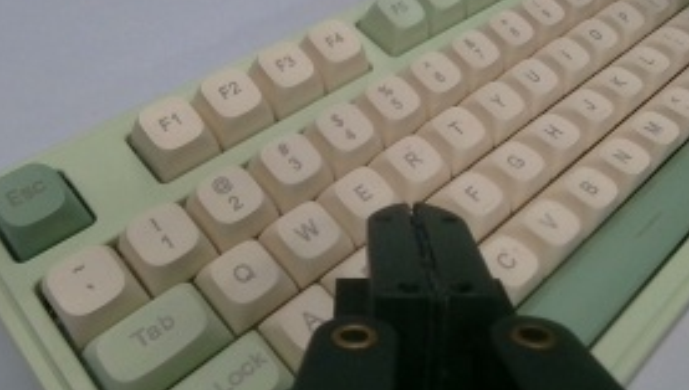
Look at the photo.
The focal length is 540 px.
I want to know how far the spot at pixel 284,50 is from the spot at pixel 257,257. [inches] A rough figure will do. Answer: 3 in
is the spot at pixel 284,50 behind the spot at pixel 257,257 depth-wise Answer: Yep
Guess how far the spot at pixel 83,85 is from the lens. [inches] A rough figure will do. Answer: 8 in
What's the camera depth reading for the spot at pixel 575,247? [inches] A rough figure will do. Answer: 6 in
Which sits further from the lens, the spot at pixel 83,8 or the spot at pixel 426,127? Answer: The spot at pixel 83,8
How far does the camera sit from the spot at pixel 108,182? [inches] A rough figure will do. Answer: 6 in
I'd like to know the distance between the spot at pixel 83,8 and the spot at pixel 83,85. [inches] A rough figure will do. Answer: 2 in
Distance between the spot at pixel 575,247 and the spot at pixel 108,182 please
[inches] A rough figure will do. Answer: 5 in
